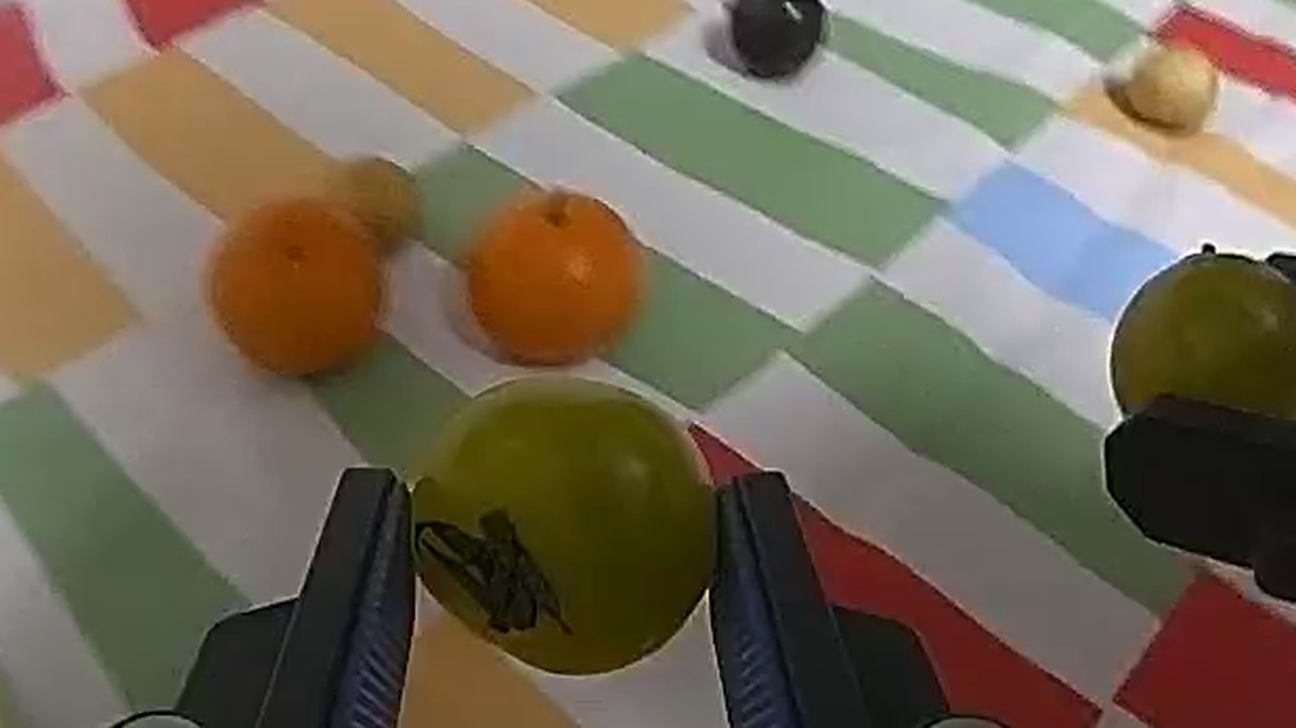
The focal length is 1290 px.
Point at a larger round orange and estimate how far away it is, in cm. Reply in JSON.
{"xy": [556, 265], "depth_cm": 28.3}
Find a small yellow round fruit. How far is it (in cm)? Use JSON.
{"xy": [1221, 324], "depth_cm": 14.4}
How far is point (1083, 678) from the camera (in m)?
0.226
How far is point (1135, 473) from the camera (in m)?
0.140
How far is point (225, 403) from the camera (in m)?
0.288
